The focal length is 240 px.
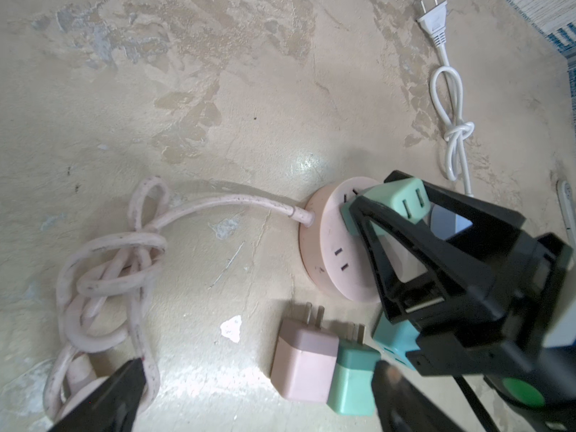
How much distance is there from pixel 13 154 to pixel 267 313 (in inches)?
7.53

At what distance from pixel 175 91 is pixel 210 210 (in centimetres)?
8.7

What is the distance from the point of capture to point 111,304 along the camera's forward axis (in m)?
0.140

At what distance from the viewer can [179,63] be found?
0.173m

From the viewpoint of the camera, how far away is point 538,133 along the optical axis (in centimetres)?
50.0

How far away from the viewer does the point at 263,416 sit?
186 millimetres

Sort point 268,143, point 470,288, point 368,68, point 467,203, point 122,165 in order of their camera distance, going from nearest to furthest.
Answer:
point 470,288 → point 122,165 → point 467,203 → point 268,143 → point 368,68

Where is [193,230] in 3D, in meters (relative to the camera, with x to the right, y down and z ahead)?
(-0.070, 0.010, 0.169)

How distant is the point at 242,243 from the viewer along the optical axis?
188mm

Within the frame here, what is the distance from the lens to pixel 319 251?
0.196 metres

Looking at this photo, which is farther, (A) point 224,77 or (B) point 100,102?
(A) point 224,77

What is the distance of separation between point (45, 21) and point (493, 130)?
0.547 metres

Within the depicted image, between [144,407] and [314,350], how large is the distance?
112 millimetres

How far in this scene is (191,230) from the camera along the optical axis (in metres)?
0.169

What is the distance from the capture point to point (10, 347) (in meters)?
0.115

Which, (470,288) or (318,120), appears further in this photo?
(318,120)

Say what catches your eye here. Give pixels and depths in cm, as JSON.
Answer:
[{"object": "pink charger", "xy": [304, 362], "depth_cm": 17.7}, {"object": "teal charger", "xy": [394, 336], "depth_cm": 23.1}]

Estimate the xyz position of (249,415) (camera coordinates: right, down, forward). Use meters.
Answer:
(-0.030, 0.138, 0.180)
